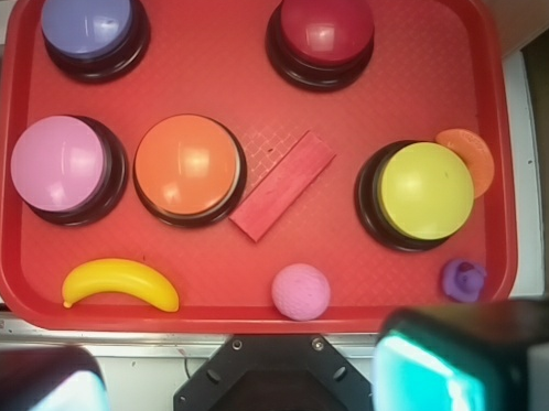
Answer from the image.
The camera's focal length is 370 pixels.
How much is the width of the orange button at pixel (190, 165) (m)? It measures about 0.080 metres.
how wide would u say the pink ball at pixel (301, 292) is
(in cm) 4.2 centimetres or so.
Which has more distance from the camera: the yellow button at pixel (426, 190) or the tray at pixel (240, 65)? The tray is further.
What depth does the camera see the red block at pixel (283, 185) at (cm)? About 27.9 centimetres from the camera.
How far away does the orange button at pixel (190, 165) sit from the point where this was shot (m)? The depth is 0.257 metres.
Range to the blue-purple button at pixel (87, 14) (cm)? 26.2 centimetres or so.
